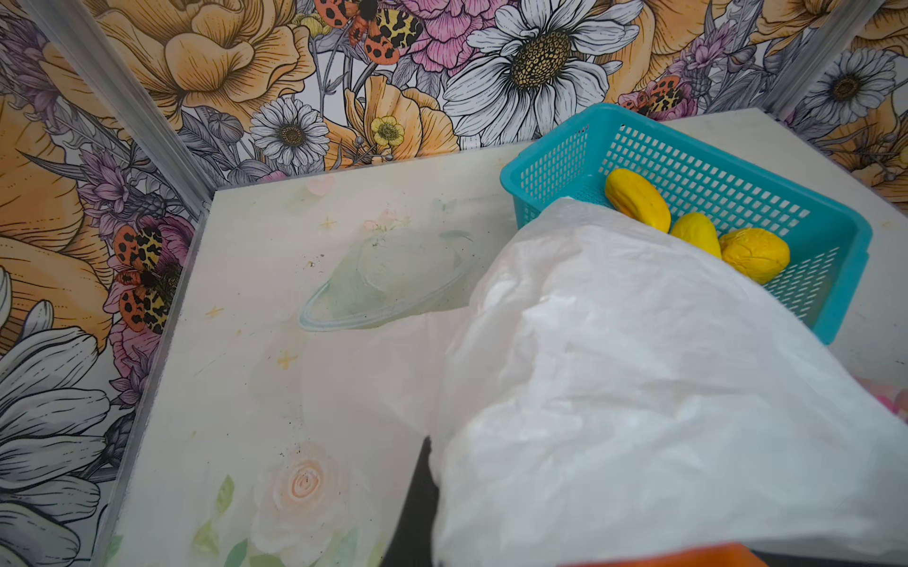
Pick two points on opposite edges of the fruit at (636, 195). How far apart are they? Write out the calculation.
True size ≈ 9.9 cm
Opposite edges: (606, 182), (669, 211)
Apparent size = √((669 − 606)² + (211 − 182)²) = 69 px
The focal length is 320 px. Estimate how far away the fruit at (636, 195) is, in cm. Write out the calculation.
Depth = focal length × true size ÷ apparent size = 320 × 9.9 ÷ 69 = 45.9 cm
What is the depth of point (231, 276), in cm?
47.4
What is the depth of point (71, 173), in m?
0.376
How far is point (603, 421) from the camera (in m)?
0.059
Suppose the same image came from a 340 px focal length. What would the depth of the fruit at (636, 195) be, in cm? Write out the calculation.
Depth = focal length × true size ÷ apparent size = 340 × 9.9 ÷ 69 = 48.8 cm
